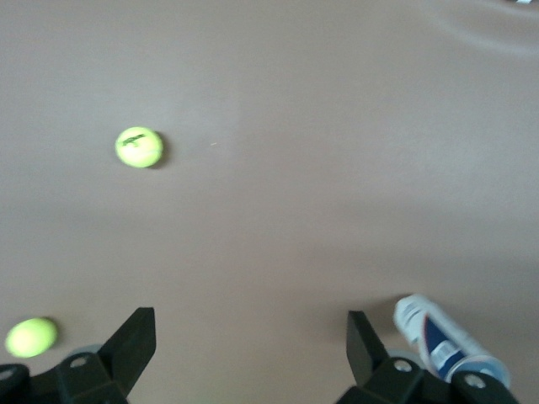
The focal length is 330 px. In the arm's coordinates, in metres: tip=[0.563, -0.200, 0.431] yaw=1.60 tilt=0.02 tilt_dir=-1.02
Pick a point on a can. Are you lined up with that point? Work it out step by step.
Can: at (448, 349)
Spot straight below the gripper: (271, 215)
Error right in the image ≈ 0.244 m
Error up in the image ≈ -0.167 m
Image right, in the arm's axes = (cos(yaw), sin(yaw)) = (cos(1.60), sin(1.60)) = (-0.029, 1.000)
Image up, in the arm's axes = (-sin(yaw), cos(yaw)) = (-1.000, -0.029)
Move = error right × image right + error up × image up = 0.244 × (-0.029, 1.000) + (-0.167) × (-1.000, -0.029) = (0.160, 0.249) m
New position = tip + move = (0.563, -0.200) + (0.160, 0.249) = (0.723, 0.049) m
Distance to move = √(0.160² + 0.249²) = 0.296 m
Lined up (within 0.02 m)? 0.296 ≥ 0.02, so no
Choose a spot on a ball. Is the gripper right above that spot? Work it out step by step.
Ball: at (139, 146)
Spot straight below the gripper: (271, 215)
Error right in the image ≈ -0.212 m
Error up in the image ≈ 0.124 m
Image right, in the arm's axes = (cos(yaw), sin(yaw)) = (cos(1.60), sin(1.60)) = (-0.029, 1.000)
Image up, in the arm's axes = (-sin(yaw), cos(yaw)) = (-1.000, -0.029)
Move = error right × image right + error up × image up = -0.212 × (-0.029, 1.000) + 0.124 × (-1.000, -0.029) = (-0.118, -0.216) m
New position = tip + move = (0.563, -0.200) + (-0.118, -0.216) = (0.445, -0.416) m
Distance to move = √((-0.118)² + (-0.216)²) = 0.246 m
Lined up (within 0.02 m)? 0.246 ≥ 0.02, so no
